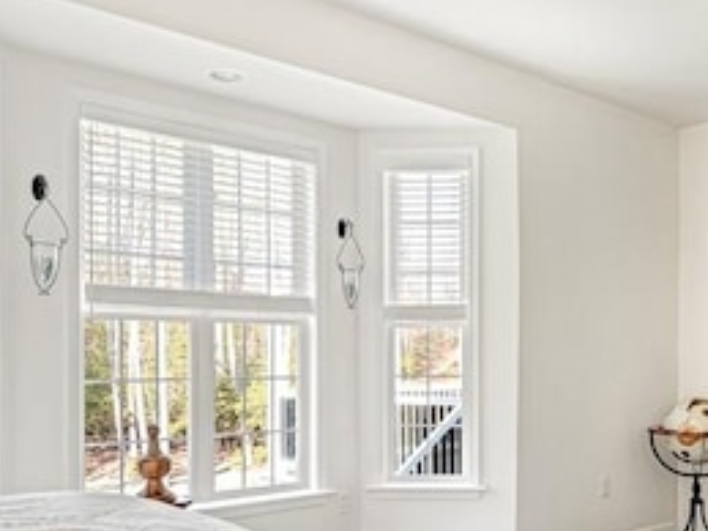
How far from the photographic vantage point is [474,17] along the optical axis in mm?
3847

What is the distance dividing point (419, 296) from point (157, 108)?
1590 millimetres

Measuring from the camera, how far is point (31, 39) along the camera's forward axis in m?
3.61

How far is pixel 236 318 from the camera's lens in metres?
4.28

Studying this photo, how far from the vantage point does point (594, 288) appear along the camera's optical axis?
477cm

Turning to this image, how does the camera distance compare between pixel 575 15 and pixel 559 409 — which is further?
pixel 559 409

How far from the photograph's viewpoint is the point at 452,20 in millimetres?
3899

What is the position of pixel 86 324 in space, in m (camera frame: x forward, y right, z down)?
(3.89, -1.14, 0.27)

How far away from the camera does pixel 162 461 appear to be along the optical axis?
2.55 m

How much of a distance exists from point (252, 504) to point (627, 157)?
2974mm

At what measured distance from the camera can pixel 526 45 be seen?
413 centimetres

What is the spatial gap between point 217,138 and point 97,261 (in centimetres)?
84

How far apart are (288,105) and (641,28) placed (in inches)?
67.0

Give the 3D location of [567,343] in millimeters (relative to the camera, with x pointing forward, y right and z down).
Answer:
(4610, 1210, 440)

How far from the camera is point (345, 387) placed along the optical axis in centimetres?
449

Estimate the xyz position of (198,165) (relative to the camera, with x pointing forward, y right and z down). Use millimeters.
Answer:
(4262, -717, -460)

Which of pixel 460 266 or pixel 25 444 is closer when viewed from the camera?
pixel 25 444

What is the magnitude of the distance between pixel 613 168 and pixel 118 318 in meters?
2.90

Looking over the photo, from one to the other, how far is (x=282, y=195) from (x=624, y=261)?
2.06m

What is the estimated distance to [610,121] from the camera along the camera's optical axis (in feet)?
16.3
